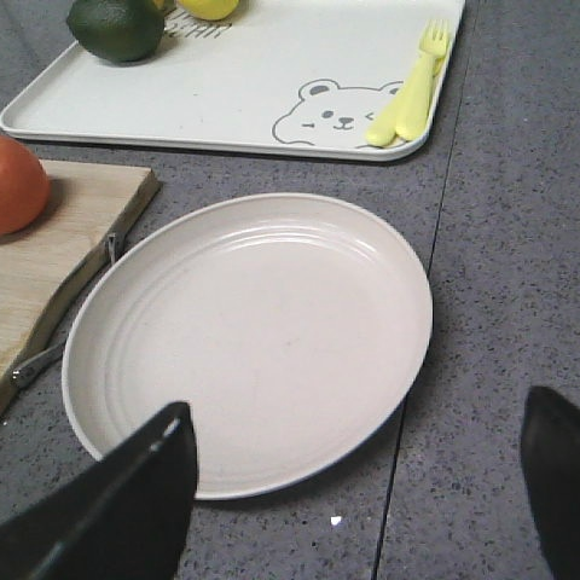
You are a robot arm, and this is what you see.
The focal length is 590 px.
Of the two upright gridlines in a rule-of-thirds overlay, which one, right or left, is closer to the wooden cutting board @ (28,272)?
Left
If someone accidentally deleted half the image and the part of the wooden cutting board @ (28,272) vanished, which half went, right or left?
Left
